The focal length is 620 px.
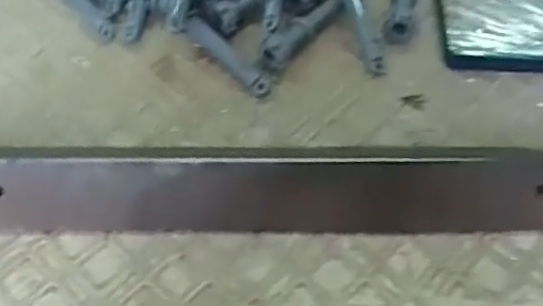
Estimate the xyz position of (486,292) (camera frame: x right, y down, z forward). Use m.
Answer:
(0.097, 0.063, 0.280)

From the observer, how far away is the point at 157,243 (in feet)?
0.966

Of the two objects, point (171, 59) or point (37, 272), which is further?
point (171, 59)

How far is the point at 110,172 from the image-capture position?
0.289m

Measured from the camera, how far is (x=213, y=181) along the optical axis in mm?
292

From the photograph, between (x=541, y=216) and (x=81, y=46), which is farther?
(x=81, y=46)

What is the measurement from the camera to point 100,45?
1.197 ft

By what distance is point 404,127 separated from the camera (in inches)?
13.10

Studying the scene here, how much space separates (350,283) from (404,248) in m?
0.033

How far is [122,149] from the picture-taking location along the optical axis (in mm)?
323

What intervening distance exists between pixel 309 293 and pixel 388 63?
5.74 inches

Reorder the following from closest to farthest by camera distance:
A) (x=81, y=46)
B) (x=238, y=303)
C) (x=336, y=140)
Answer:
(x=238, y=303)
(x=336, y=140)
(x=81, y=46)

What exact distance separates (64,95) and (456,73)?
22.2cm

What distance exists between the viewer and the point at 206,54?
0.357 metres

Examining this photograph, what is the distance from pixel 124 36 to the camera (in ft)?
1.197

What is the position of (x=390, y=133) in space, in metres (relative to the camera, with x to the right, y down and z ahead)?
(0.064, -0.010, 0.331)

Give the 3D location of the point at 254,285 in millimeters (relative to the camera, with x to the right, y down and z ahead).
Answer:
(-8, 61, 283)

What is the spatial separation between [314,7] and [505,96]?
0.121 metres

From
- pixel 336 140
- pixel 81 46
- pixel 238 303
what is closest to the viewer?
pixel 238 303

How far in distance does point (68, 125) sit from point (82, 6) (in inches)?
3.36

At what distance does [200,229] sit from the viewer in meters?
0.296

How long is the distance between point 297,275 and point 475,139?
122mm

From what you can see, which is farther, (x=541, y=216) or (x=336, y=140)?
(x=336, y=140)
